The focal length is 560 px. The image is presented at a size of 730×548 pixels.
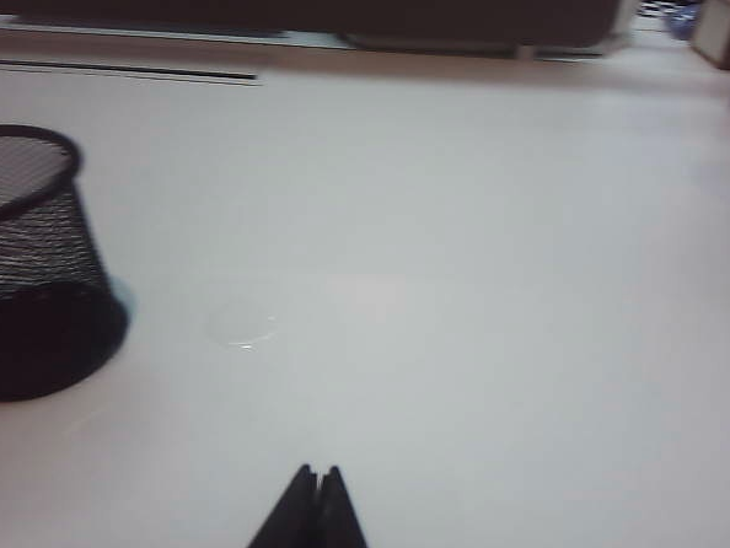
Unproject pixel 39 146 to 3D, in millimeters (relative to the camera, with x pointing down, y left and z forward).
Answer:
(-56, 144, 251)

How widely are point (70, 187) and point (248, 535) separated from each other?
0.157 metres

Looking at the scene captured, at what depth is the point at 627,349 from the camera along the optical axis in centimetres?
30.2

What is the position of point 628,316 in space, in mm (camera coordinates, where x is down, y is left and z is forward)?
(25, -154, 325)

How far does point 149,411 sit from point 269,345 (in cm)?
6.5

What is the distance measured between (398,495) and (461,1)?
0.637 m

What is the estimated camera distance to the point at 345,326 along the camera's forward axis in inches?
12.16

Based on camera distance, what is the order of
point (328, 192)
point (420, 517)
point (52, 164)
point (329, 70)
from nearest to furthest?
1. point (420, 517)
2. point (52, 164)
3. point (328, 192)
4. point (329, 70)

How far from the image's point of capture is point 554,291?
1.118ft

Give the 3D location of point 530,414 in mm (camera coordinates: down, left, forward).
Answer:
(67, -78, 264)

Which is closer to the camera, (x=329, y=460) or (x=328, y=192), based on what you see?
(x=329, y=460)

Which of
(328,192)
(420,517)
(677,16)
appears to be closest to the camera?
(420,517)

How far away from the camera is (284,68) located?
66.5 cm

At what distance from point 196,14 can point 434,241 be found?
53.2 cm

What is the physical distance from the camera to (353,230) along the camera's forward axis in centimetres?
38.7

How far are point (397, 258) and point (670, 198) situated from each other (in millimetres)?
241

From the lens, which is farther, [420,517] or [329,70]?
[329,70]

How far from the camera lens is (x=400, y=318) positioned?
1.035 ft

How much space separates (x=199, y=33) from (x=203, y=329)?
590 mm

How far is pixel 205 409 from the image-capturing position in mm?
260

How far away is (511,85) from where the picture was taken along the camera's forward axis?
647 mm

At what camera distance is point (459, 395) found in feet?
0.892
